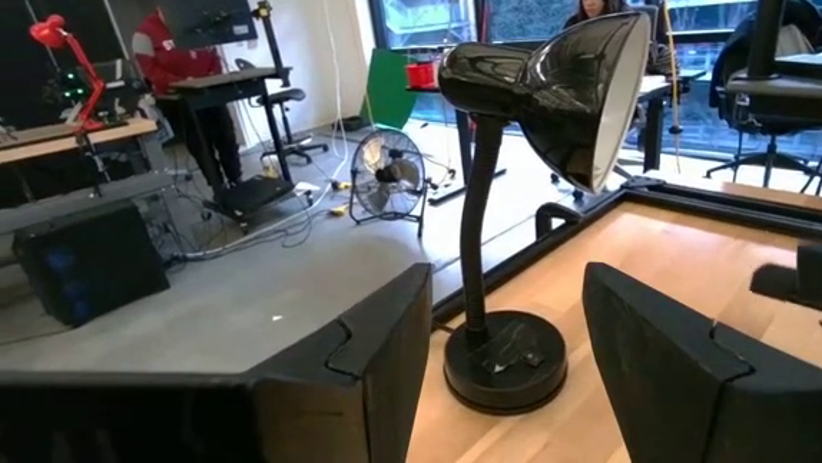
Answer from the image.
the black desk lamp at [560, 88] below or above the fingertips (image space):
Above
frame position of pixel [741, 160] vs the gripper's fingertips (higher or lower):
Higher
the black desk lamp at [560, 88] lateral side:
Right
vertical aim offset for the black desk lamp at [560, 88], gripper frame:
Up 2.4 cm
